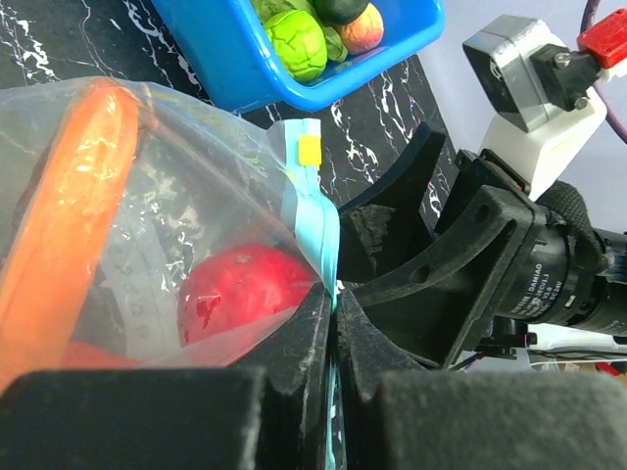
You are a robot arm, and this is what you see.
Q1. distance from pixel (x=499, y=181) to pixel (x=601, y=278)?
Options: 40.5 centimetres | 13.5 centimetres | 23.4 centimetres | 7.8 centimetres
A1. 7.8 centimetres

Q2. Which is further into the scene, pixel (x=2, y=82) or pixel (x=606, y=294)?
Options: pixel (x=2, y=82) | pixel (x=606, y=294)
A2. pixel (x=2, y=82)

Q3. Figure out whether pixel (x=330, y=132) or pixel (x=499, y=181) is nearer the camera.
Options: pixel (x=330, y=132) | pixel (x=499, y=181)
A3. pixel (x=499, y=181)

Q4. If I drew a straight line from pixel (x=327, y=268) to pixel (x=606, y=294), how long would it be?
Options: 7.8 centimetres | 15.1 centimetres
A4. 15.1 centimetres

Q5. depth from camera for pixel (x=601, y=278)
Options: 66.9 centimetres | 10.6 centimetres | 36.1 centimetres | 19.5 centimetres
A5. 19.5 centimetres

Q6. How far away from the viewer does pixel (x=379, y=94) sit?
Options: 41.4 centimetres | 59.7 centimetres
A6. 59.7 centimetres

